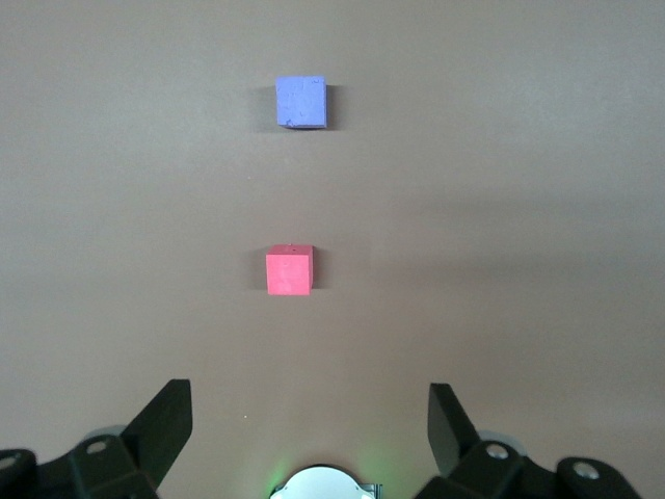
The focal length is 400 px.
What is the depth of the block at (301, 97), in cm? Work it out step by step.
Actual span ≈ 6.3 cm
Endpoints: (301, 76), (301, 128)
Span in pixels = 128 - 76 = 52 px
Depth = focal length * actual span / span in pixels = 400 * 6.3 / 52 = 48.5 cm
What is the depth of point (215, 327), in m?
0.652
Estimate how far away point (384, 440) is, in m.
0.693
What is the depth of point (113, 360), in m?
0.671
